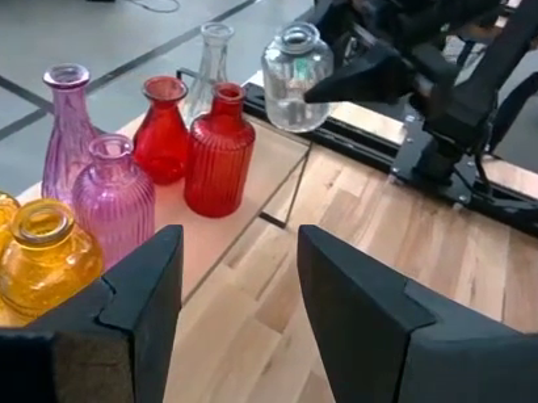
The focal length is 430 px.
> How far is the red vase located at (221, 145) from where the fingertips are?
261 millimetres
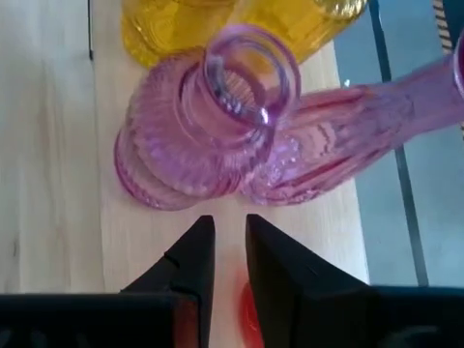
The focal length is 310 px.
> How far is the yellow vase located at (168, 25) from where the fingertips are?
117 millimetres
